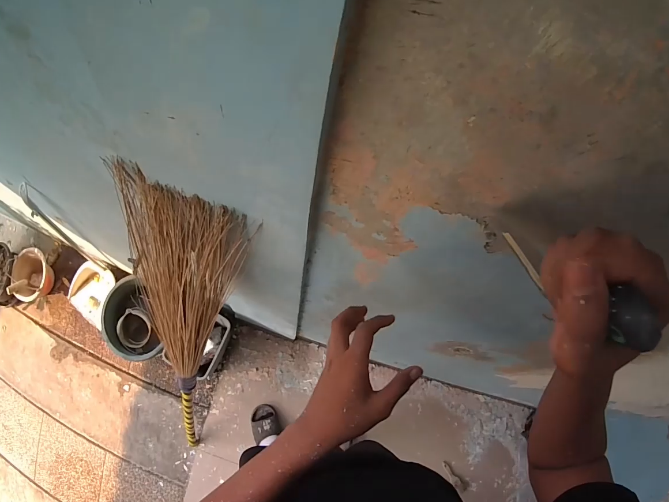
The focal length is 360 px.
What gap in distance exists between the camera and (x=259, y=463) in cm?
32.8

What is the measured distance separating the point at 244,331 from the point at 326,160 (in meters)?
1.226

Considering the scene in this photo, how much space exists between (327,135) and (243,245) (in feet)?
0.834

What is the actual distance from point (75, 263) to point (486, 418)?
215.3cm

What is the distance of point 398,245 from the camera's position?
44.2cm

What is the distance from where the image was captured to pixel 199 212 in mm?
466

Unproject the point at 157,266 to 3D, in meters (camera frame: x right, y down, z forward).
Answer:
(-0.331, 0.022, 0.605)

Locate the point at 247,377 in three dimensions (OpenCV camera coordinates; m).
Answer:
(-0.363, 0.508, 1.356)

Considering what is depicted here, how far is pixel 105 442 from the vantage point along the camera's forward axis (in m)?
1.158

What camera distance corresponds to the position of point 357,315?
0.424 meters

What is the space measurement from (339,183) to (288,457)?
289 mm

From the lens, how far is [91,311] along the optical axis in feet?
4.417

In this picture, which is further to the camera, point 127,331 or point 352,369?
point 127,331

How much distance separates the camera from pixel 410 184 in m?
0.321

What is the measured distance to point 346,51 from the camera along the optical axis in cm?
21.2

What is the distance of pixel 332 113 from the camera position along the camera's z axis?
0.270 meters

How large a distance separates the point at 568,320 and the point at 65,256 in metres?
1.954

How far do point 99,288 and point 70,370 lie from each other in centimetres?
41.2

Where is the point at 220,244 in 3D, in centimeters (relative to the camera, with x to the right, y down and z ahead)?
(-16.8, -1.2, 50.6)

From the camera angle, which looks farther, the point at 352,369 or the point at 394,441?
the point at 394,441
